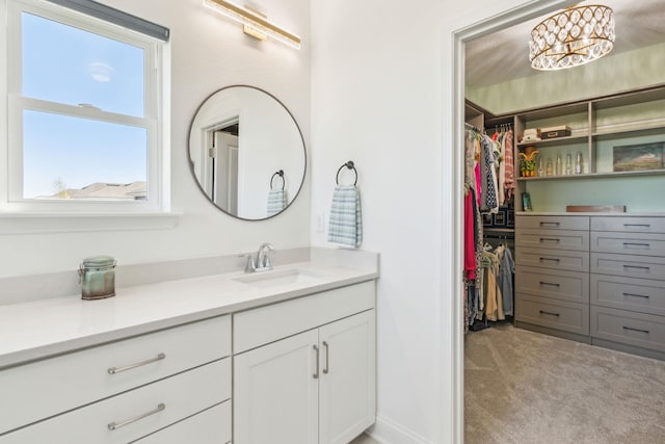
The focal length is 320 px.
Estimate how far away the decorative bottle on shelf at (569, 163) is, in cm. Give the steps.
Opposite edges: (569, 152), (568, 175)
Actual size: about 23.2 cm
Apparent size = sqrt((569 - 568)^2 + (175 - 152)^2) = 23 px
Distance from the camera = focal length * actual size / apparent size = 320 * 23.2 / 23 = 322.8 cm
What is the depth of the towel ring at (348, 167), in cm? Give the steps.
Opposite edges: (353, 161), (353, 184)
Actual size: about 14.1 cm
Apparent size = 184 - 161 = 23 px
Distance from the camera = focal length * actual size / apparent size = 320 * 14.1 / 23 = 196.2 cm
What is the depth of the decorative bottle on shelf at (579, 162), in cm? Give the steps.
Opposite edges: (578, 151), (578, 174)
Actual size: about 23.8 cm
Apparent size = 174 - 151 = 23 px
Distance from the camera = focal length * actual size / apparent size = 320 * 23.8 / 23 = 331.1 cm
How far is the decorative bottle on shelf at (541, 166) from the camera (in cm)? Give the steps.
Opposite edges: (541, 157), (541, 176)
Actual size: about 21.6 cm
Apparent size = 176 - 157 = 19 px
Distance from the camera = focal length * actual size / apparent size = 320 * 21.6 / 19 = 363.8 cm
